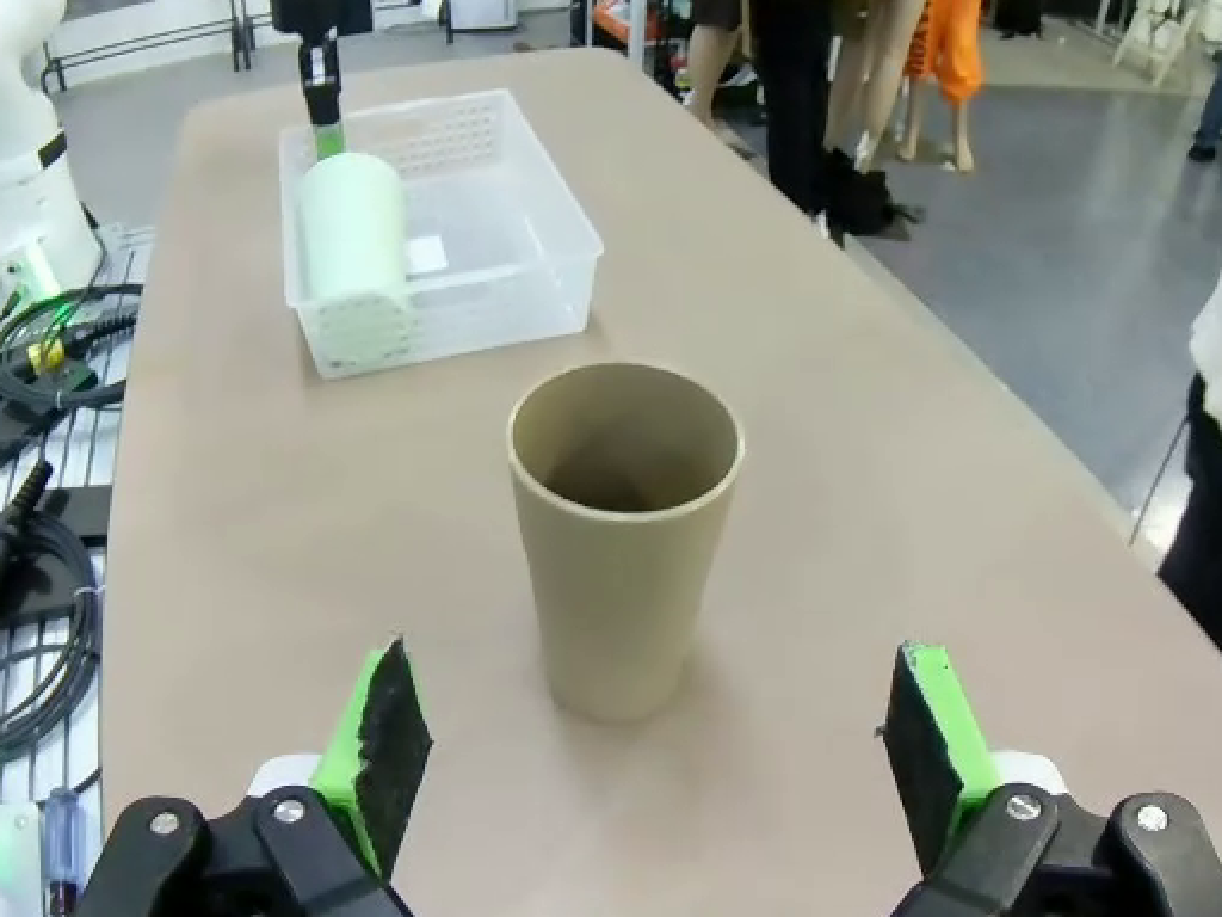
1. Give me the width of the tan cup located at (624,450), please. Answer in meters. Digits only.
0.074
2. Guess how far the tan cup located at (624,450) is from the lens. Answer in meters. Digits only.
0.366
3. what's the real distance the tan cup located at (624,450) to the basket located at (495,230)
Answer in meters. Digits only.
0.426
